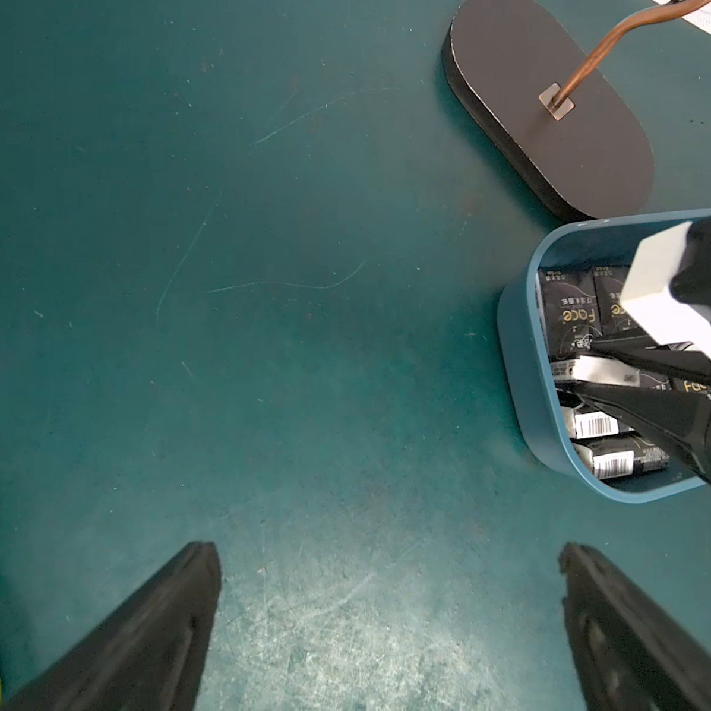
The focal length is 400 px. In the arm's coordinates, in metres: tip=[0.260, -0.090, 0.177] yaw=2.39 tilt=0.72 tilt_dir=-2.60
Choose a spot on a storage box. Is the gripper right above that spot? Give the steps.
Storage box: at (517, 342)
Where the gripper would land: (331, 490)
Error right in the image ≈ 0.116 m
Error up in the image ≈ 0.087 m
Image right, in the arm's axes = (cos(yaw), sin(yaw)) = (cos(2.39), sin(2.39)) = (-0.731, 0.683)
Image up, in the arm's axes = (-sin(yaw), cos(yaw)) = (-0.683, -0.731)
Move = error right * image right + error up * image up = 0.116 * (-0.731, 0.683) + 0.087 * (-0.683, -0.731) = (-0.144, 0.016) m
New position = tip + move = (0.260, -0.090) + (-0.144, 0.016) = (0.116, -0.074) m
Length of the move = sqrt((-0.144)^2 + 0.016^2) = 0.145 m
Lined up (within 0.02 m)? 0.145 >= 0.02, so no
